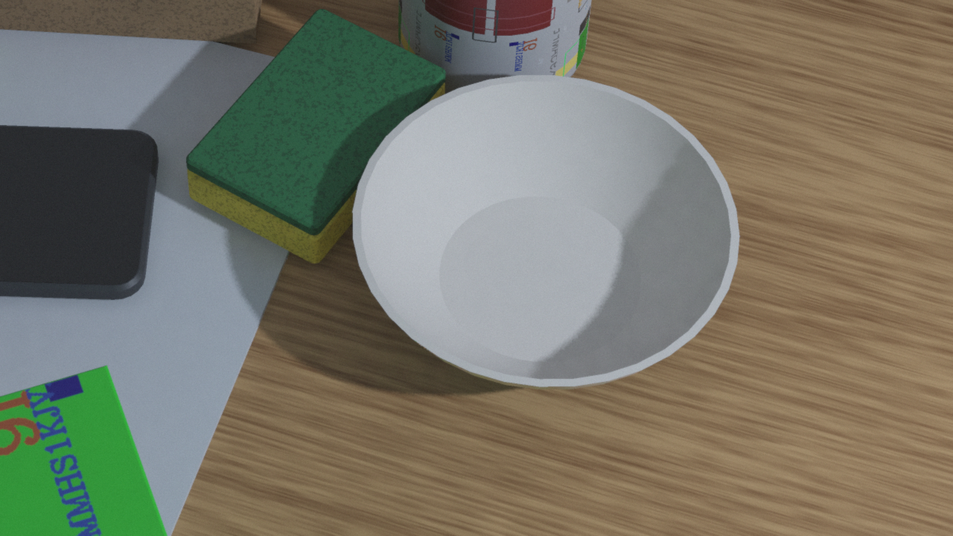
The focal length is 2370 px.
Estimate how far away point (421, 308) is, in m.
0.844
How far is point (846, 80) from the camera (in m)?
0.931
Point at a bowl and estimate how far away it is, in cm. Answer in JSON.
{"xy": [546, 231], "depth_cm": 87.7}
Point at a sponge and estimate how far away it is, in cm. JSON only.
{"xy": [309, 133], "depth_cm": 87.1}
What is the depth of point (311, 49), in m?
0.895
